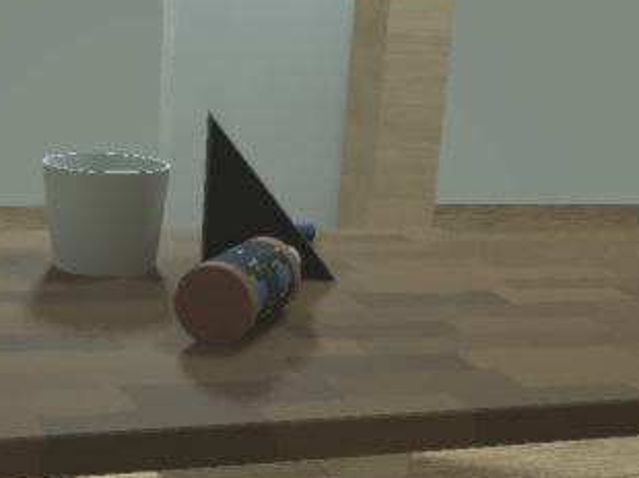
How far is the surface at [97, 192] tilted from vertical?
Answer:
Approx. 5°
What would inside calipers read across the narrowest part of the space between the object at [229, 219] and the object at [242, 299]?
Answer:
Approx. 2 inches
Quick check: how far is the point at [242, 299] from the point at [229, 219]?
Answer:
Approx. 9 inches
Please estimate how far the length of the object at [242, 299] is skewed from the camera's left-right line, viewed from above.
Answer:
Approx. 73°
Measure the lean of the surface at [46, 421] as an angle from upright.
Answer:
Approx. 90°
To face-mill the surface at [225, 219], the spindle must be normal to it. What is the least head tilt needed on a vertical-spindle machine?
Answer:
Approx. 90°
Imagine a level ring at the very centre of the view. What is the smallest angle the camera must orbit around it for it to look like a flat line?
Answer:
Approx. 12°
